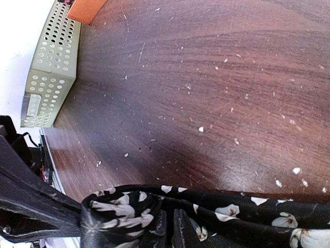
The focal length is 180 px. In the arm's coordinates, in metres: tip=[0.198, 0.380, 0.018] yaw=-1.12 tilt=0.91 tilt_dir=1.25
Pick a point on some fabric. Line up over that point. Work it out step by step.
Fabric: pixel (221, 212)
Where the gripper would land: (170, 217)
Offset right in the image ~ 0.030 m
Offset up in the image ~ 0.007 m
Image right, in the arm's axes = (cos(yaw), sin(yaw)) = (cos(-1.12), sin(-1.12)) = (0.436, -0.900)
Image up, in the arm's axes = (-sin(yaw), cos(yaw)) = (0.900, 0.436)
Move = offset right * image right + offset up * image up = 0.030 * (0.436, -0.900) + 0.007 * (0.900, 0.436) = (0.019, -0.024) m
Target = tip + move = (0.198, 0.380) + (0.019, -0.024) = (0.217, 0.356) m
Distance to move = sqrt(0.019**2 + (-0.024)**2) = 0.031 m
Lined up to begin with (within 0.02 m)? 0.031 >= 0.02, so no
